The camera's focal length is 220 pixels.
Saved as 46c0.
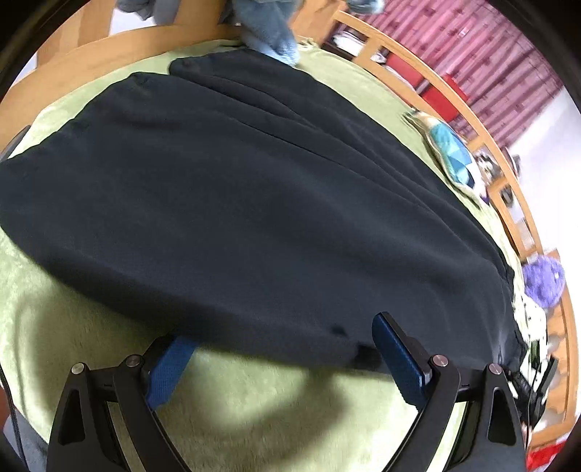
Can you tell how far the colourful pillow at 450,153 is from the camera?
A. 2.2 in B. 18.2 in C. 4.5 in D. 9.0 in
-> B
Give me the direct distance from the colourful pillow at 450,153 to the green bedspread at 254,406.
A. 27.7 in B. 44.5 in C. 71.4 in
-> A
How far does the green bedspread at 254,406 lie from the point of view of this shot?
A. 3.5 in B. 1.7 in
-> A
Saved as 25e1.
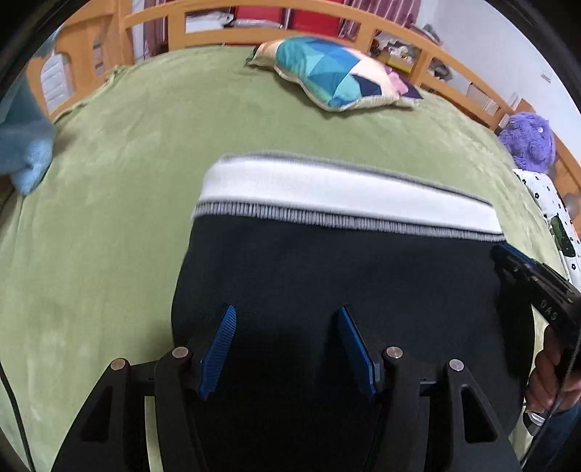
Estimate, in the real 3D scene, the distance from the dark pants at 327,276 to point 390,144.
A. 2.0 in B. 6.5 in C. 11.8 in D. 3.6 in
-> C
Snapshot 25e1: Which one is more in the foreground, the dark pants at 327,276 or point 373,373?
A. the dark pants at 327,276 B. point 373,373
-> B
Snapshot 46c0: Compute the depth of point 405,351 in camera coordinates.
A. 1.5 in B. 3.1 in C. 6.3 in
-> B
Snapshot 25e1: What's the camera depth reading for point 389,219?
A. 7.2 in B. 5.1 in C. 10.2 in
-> B
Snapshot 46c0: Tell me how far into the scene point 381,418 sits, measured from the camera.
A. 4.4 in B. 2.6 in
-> A
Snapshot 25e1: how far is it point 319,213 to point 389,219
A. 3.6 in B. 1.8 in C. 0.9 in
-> B
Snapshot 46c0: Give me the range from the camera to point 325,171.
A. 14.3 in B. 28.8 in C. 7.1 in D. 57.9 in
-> C
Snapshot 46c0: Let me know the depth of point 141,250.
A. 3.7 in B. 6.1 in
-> A
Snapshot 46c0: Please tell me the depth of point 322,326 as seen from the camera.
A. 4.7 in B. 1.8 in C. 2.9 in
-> A
